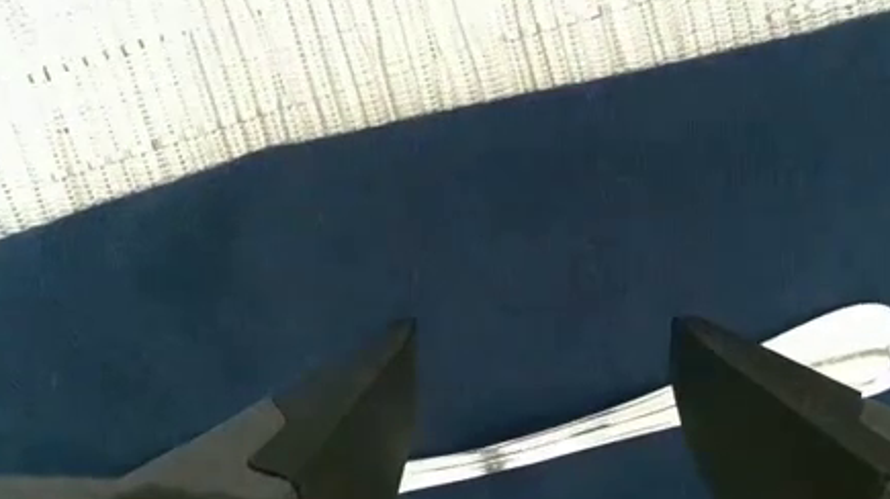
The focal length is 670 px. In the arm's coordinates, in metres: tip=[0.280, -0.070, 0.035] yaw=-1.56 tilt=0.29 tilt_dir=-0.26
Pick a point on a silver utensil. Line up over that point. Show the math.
Silver utensil: at (651, 416)
Going straight down, the gripper lands at: (526, 312)
Error right in the picture ≈ 0.029 m
Error up in the picture ≈ -0.024 m
Picture right, in the arm's axes = (cos(yaw), sin(yaw)) = (cos(-1.56), sin(-1.56)) = (0.011, -1.000)
Picture up, in the arm's axes = (-sin(yaw), cos(yaw)) = (1.000, 0.011)
Move = error right × picture right + error up × picture up = 0.029 × (0.011, -1.000) + (-0.024) × (1.000, 0.011) = (-0.024, -0.029) m
Target = tip + move = (0.280, -0.070) + (-0.024, -0.029) = (0.256, -0.099) m
Distance to move = √((-0.024)² + (-0.029)²) = 0.038 m
Lined up before the move (within 0.02 m)? 0.038 ≥ 0.02, so no
